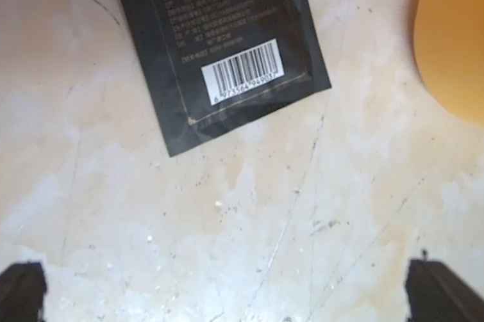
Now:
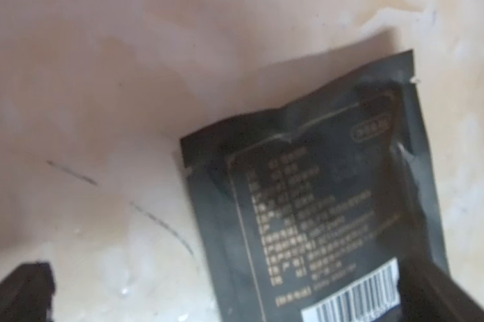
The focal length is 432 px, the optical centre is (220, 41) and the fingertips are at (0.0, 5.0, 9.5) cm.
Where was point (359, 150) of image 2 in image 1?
out of view
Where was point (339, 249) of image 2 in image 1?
[227, 24]
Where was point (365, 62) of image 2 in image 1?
out of view
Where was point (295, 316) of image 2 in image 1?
[197, 71]
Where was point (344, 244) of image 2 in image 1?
[231, 21]
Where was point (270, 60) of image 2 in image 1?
out of view
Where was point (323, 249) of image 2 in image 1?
[215, 22]
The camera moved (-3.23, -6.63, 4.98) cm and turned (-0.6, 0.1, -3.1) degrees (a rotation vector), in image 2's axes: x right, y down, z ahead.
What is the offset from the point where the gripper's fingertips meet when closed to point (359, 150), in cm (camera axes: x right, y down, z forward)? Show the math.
Match in image 1: out of view, so can't triangulate
Depth ≈ 13.2 cm
Right of the camera ≈ 4.2 cm
Down from the camera ≈ 3.1 cm
From the fingertips = (right, down, depth) − fingertips = (4.2, 3.1, 13.2) − (0.0, 5.0, 9.5) = (4.2, -1.9, 3.7) cm
Between the fingers? no
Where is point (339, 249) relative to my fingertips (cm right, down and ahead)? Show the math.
Match in image 1: (227, 24)
Lens distortion: small
Without the rotation = (227, 24) rotated by (0.6, -0.1, 3.1) degrees = (227, 20)
Shift in y = 20 − 249 = -229 px
Pixels from centre = 20 − 41 = -21 px
Depth = (focal length × move down − pixels from centre × move ahead) ÷ shift = (432 × (-6.63) − (-21) × 4.98) ÷ (-229) = (-2864.16 − (-104.58)) ÷ (-229) = -2759.58 ÷ (-229) = 12.1 cm
Right of the camera ≈ 3.3 cm
Down from the camera ≈ 5.5 cm
From the fingertips = (right, down, depth) − fingertips = (3.3, 5.5, 12.1) − (0.0, 5.0, 9.5) = (3.3, 0.5, 2.6) cm
Between the fingers? no
